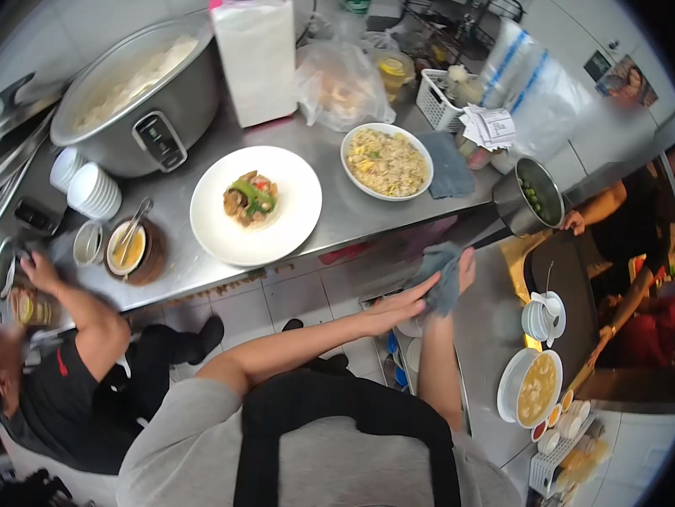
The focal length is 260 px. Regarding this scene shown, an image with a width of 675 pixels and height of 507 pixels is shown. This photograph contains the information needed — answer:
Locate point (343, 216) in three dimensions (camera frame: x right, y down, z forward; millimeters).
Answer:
(14, -82, 566)

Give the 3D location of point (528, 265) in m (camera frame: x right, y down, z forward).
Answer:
(0.502, 0.026, 0.544)

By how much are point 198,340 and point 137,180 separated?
75.1cm

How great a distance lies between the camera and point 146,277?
41.6cm

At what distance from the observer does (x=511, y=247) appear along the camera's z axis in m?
0.555

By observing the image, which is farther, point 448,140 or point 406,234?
point 406,234

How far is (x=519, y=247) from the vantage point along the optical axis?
55.5cm

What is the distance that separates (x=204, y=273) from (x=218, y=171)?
0.690ft

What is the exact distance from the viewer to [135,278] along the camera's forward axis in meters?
0.399

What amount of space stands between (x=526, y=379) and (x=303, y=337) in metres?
0.499

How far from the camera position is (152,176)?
515mm

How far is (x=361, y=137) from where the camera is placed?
539 mm

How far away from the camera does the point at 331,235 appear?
54.3cm

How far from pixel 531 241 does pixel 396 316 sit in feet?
1.715

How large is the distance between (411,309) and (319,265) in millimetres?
967

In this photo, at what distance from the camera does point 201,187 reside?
45.6 cm

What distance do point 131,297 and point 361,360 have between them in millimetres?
990

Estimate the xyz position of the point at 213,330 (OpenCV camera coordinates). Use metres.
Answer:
(-0.603, 0.378, 1.130)

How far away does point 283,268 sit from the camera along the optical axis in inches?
50.72
